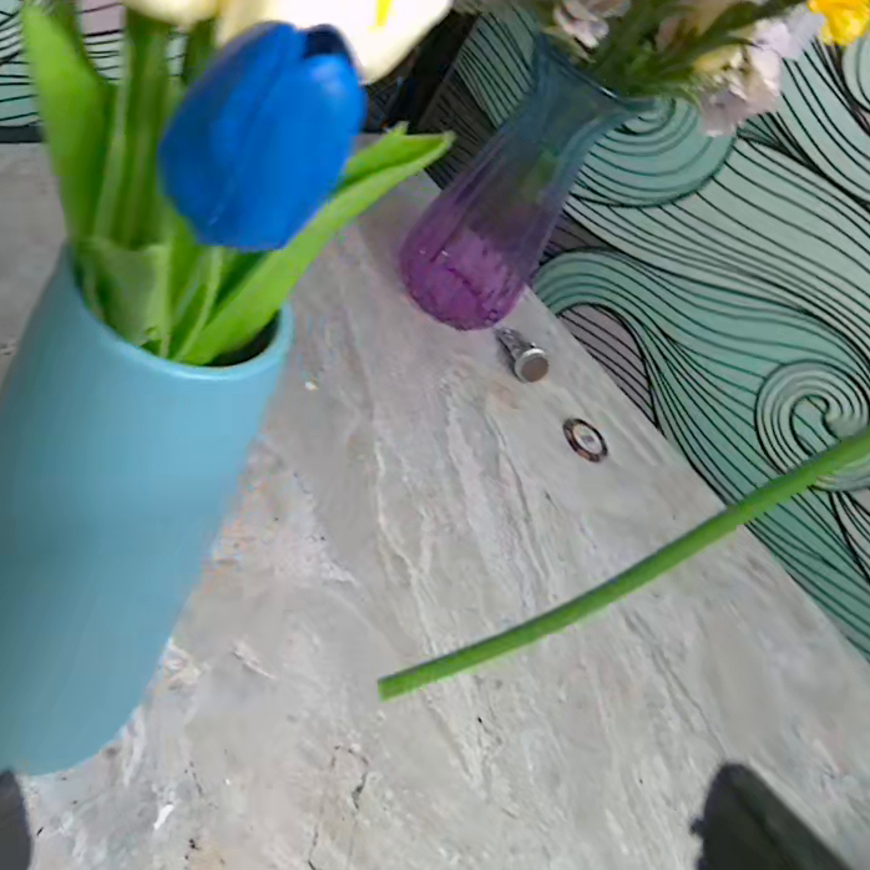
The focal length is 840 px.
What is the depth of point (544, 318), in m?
0.79
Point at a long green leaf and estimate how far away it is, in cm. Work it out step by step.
Location: (398, 152)
Endpoints: (185, 362), (419, 134)
Size in pixels = sqrt((419 - 185)**2 + (362 - 134)**2) = 327 px
True size ~ 8.9 cm
Distance from the camera = focal length * true size / size in pixels = 840 * 8.9 / 327 = 22.9 cm
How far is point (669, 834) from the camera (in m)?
0.47
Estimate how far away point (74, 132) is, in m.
0.21
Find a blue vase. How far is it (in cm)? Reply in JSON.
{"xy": [49, 603], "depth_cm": 28.0}
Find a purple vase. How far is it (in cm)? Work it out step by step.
Location: (473, 251)
Endpoints: (432, 316), (588, 79)
Size in pixels = sqrt((588 - 432)**2 + (316 - 79)**2) = 284 px
True size ~ 22.1 cm
Distance from the camera = focal length * true size / size in pixels = 840 * 22.1 / 284 = 65.4 cm
